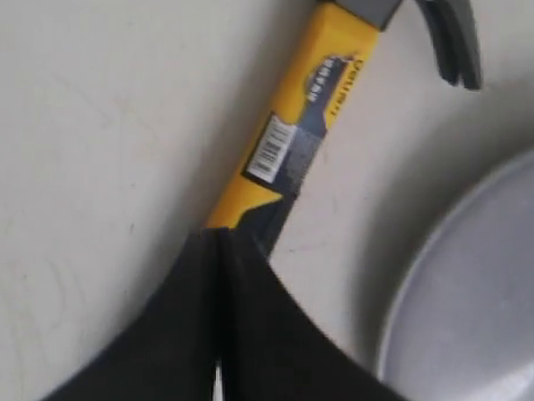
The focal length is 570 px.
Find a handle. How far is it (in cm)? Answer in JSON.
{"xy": [259, 197], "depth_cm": 20.9}
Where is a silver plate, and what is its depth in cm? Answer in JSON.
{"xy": [486, 342], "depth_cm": 25.5}
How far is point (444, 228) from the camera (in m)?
0.23
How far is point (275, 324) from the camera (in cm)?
8.0
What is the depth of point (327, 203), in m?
0.23
